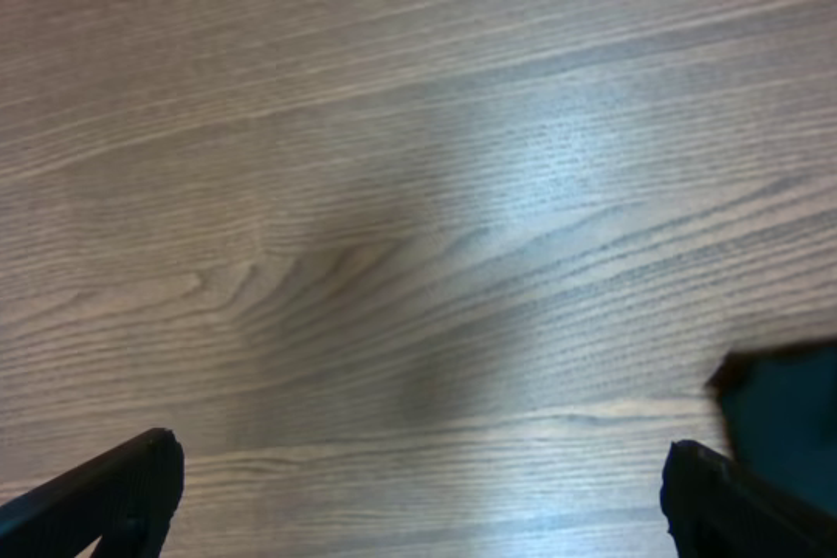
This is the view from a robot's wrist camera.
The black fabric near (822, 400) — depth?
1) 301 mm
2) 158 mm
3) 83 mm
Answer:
1
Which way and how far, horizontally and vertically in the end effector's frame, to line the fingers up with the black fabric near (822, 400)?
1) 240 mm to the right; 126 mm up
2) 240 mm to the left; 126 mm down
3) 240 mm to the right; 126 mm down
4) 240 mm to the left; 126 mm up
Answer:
3
